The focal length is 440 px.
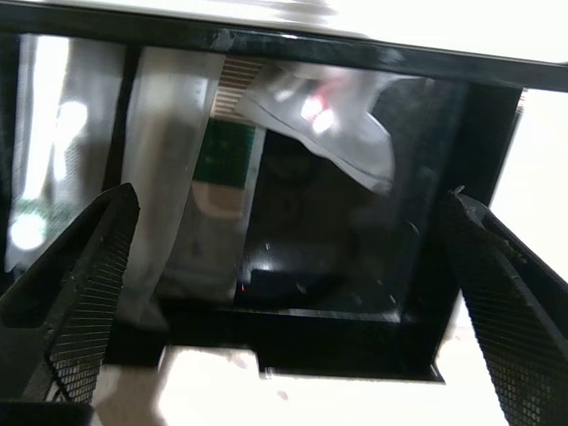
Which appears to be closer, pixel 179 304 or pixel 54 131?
pixel 54 131

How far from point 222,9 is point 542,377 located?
0.384 feet

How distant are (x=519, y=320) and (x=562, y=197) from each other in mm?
181

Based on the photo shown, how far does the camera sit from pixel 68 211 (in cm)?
17.9

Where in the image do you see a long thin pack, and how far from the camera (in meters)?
(166, 179), 0.172 meters

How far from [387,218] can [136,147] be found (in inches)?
4.63

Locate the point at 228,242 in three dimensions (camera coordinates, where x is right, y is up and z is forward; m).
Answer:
(-0.026, -0.014, 0.202)

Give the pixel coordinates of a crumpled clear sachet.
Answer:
(320, 124)

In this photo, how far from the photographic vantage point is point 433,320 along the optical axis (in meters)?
0.20

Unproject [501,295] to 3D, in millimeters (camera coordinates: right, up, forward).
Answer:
(48, -18, 100)

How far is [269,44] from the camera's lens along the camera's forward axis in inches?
4.98

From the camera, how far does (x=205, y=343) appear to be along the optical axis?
0.20 meters

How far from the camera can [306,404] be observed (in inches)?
10.21

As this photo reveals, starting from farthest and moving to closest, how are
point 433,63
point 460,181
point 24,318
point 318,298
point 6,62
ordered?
point 318,298
point 460,181
point 6,62
point 433,63
point 24,318

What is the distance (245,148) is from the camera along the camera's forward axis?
0.18 metres

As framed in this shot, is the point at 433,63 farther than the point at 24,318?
Yes

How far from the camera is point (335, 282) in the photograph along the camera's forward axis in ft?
0.72

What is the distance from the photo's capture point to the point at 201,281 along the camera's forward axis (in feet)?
0.69

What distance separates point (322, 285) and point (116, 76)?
5.24 inches
